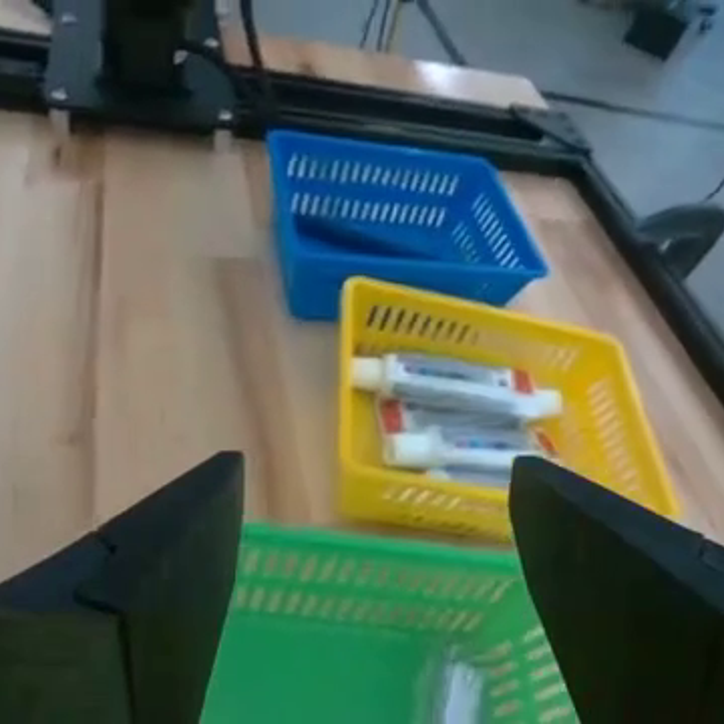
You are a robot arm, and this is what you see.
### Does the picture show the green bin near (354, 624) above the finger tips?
no

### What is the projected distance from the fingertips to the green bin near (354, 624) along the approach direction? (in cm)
11.7

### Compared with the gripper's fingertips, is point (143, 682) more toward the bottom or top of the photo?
bottom

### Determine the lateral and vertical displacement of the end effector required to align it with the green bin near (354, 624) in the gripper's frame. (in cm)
0.1 to the left, 13.7 down

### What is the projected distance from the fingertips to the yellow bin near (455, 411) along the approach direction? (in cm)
21.3

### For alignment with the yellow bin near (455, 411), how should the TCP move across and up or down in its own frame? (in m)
0.054 to the right, 0.086 down

